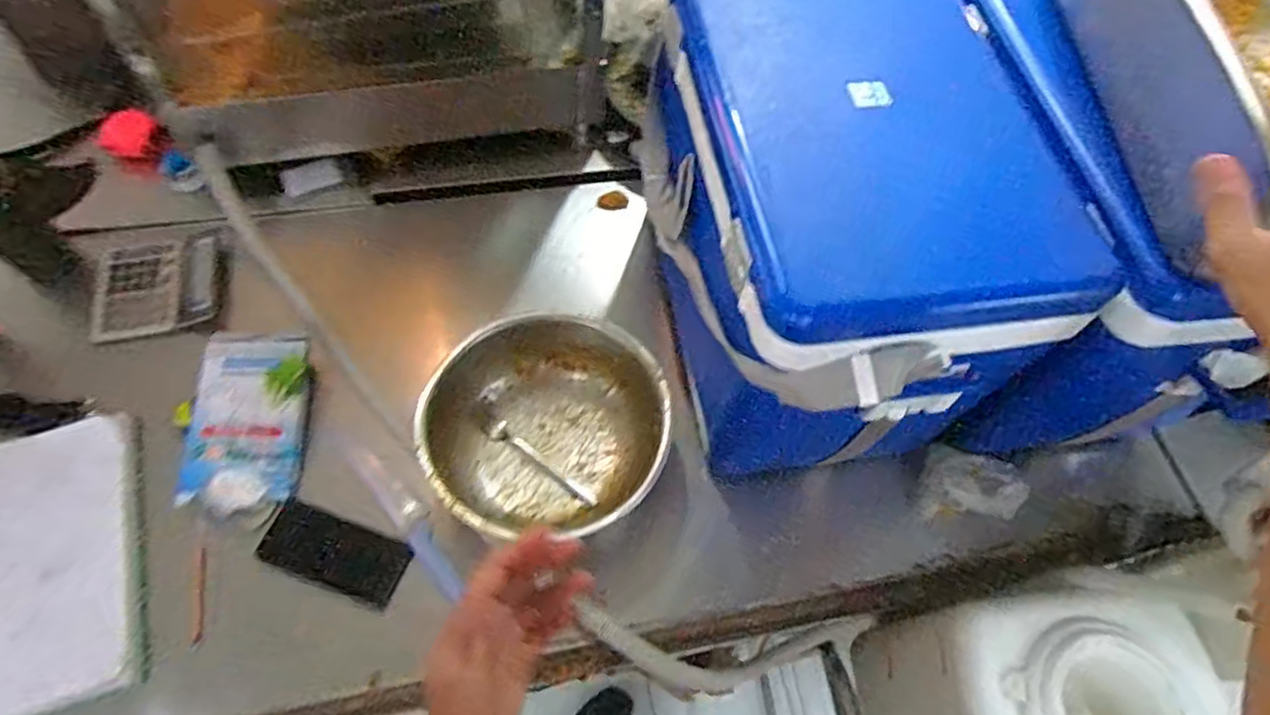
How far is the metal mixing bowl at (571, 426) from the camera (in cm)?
82.4
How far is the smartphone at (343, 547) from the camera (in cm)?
79.4
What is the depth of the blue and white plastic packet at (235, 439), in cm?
81.6
